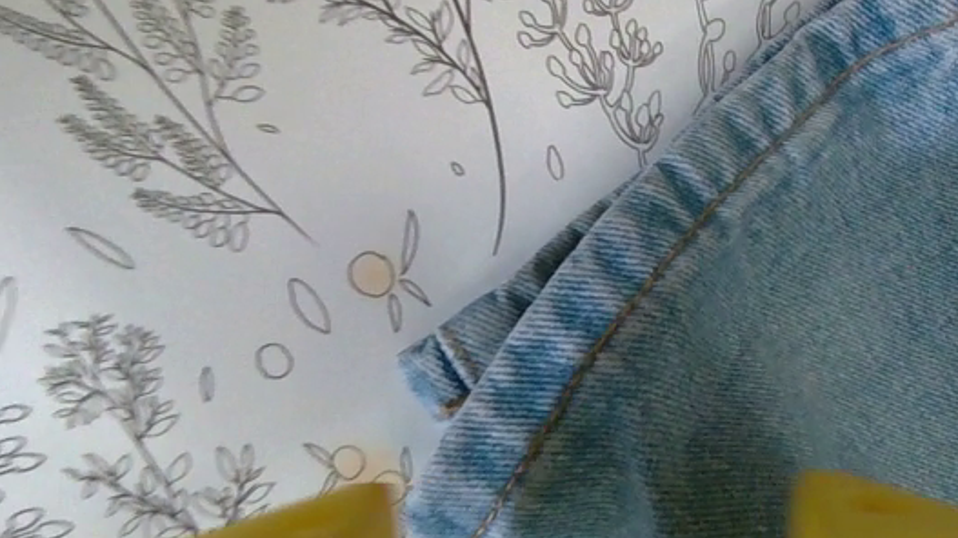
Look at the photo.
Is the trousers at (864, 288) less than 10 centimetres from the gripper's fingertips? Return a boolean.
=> True
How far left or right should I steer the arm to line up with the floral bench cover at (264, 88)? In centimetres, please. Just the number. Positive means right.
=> -5.8
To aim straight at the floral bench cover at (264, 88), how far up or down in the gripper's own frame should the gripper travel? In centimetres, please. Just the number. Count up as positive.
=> 4.3
